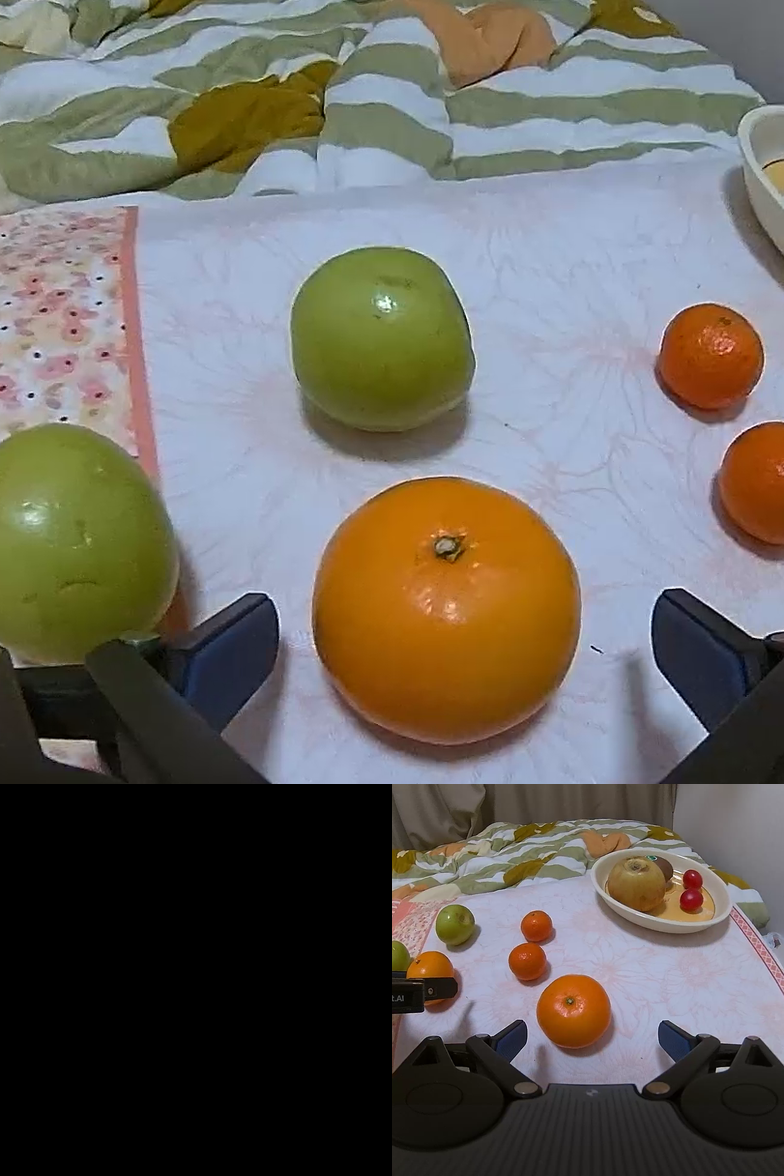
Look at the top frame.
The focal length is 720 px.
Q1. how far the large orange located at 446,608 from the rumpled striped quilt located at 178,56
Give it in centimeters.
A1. 79.9

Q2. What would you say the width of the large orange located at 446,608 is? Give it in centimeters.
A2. 5.6

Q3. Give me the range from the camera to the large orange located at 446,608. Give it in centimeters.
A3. 13.4

